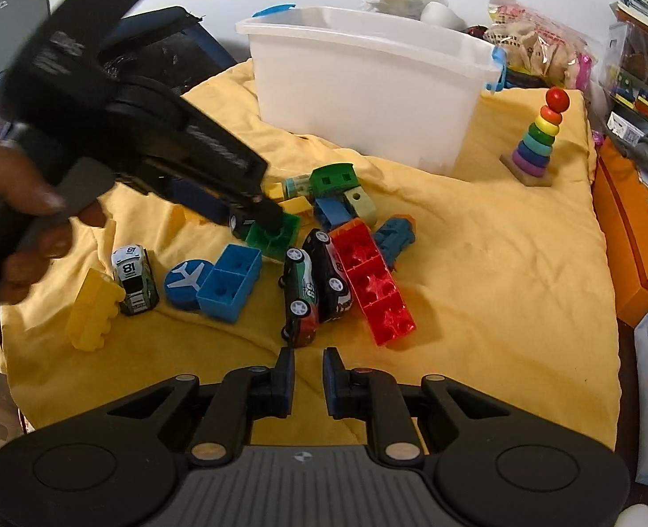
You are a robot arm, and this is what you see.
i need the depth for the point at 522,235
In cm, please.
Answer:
26.2 centimeters.
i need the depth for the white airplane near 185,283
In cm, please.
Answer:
19.9 centimeters.
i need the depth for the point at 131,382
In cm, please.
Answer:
15.8 centimeters.
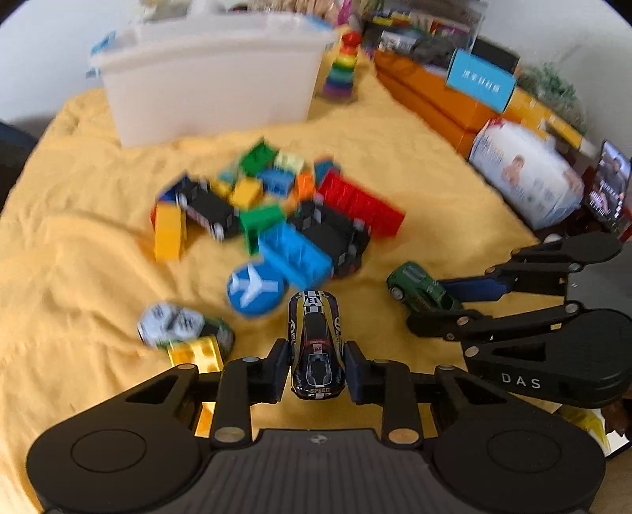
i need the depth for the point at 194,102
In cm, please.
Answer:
25.6 centimeters.
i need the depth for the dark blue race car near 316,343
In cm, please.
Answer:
13.2 centimeters.
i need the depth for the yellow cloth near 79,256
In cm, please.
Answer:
18.3 centimeters.
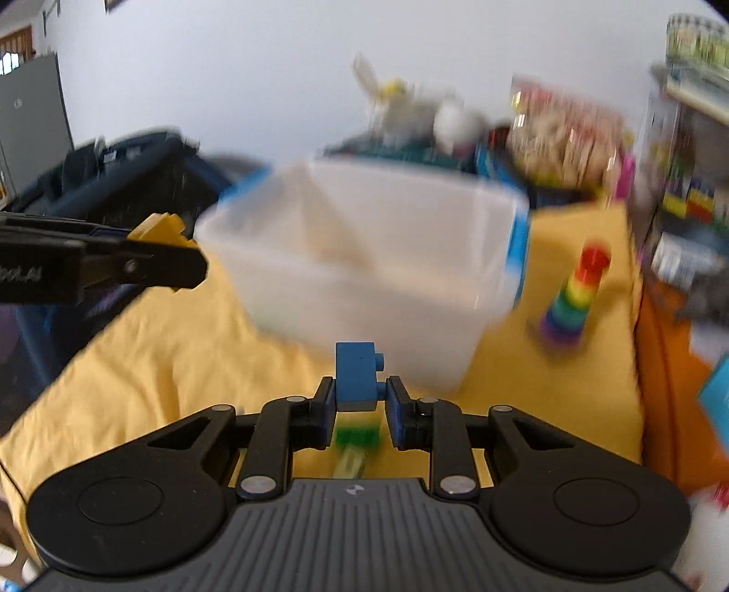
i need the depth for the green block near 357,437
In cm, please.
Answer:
25.0 centimeters.
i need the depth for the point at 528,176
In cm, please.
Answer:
45.9 centimeters.
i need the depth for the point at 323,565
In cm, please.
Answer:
3.7 centimeters.
